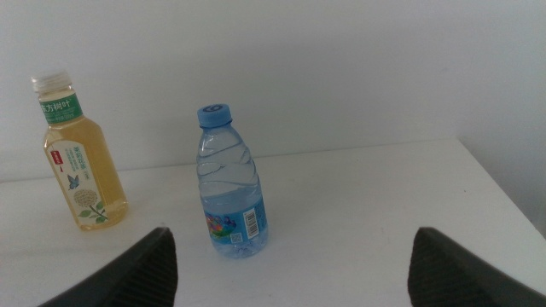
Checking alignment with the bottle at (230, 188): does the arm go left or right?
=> Left.
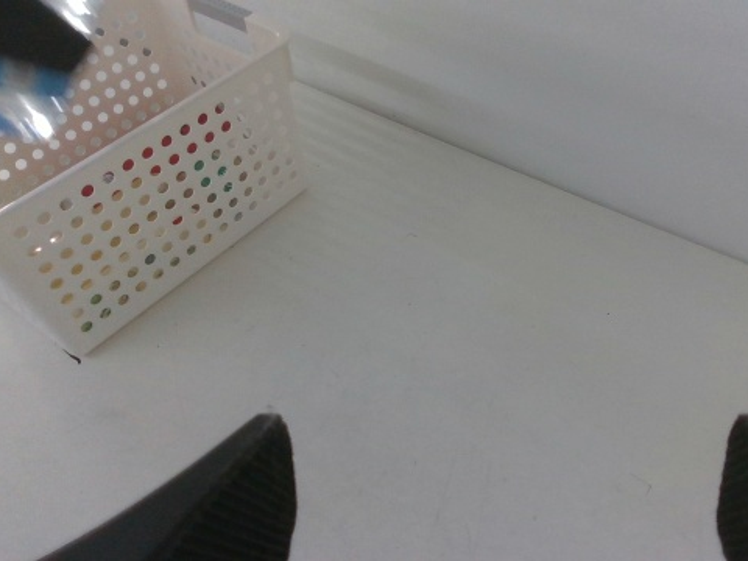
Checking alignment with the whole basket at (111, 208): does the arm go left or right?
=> Left.
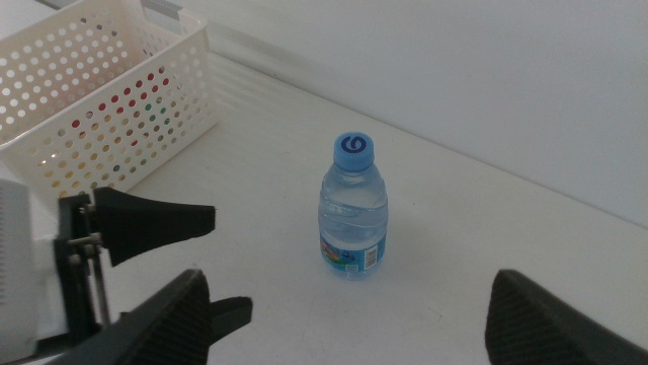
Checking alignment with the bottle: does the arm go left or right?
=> Right.
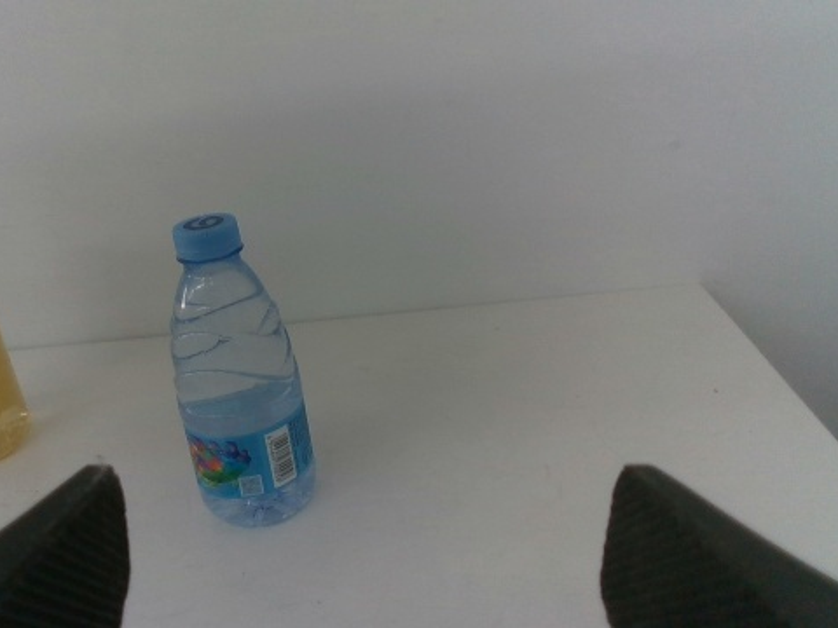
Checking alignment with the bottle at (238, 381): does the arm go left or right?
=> Left.
